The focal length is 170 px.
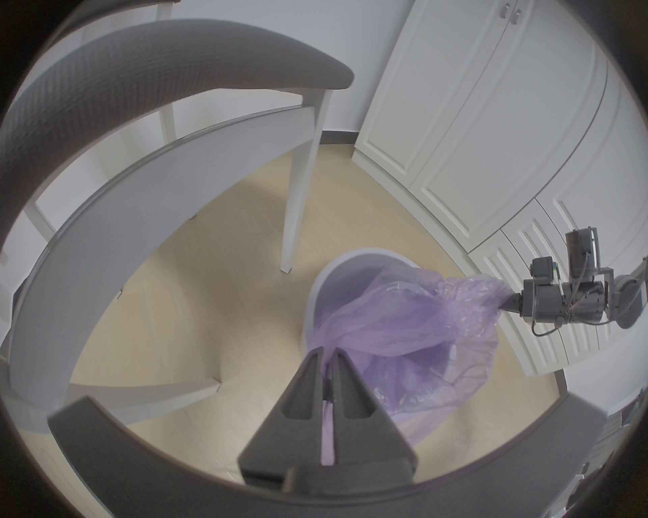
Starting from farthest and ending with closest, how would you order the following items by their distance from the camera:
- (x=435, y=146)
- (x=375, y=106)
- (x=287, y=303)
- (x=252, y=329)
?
(x=375, y=106) → (x=435, y=146) → (x=287, y=303) → (x=252, y=329)

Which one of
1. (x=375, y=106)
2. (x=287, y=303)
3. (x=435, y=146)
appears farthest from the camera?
(x=375, y=106)

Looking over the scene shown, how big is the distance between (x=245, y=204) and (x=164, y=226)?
0.556 meters

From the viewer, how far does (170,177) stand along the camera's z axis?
0.213 feet

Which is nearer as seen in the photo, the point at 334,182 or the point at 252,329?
the point at 252,329

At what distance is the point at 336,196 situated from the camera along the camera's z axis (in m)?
0.712

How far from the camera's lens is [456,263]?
70.1 cm

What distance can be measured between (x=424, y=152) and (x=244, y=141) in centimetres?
79.6

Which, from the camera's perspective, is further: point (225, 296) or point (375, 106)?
point (375, 106)

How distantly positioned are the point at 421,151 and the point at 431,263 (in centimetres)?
48.4

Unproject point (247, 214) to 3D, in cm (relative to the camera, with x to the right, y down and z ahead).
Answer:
(-25.1, -14.9, 54.2)

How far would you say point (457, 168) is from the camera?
52.9cm

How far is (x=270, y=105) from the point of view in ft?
2.004

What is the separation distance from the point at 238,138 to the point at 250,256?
1.343 ft

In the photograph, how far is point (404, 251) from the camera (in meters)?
0.645

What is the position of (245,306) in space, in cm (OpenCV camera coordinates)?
(-18.9, 11.4, 39.6)

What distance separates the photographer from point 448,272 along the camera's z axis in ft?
2.156

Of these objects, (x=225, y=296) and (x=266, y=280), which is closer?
(x=225, y=296)

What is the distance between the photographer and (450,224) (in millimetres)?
648

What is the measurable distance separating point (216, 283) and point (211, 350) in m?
0.164

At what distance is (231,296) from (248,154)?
37.6cm

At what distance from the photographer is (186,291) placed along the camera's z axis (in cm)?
36.8

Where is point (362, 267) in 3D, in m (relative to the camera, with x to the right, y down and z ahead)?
(0.065, 0.013, 0.279)
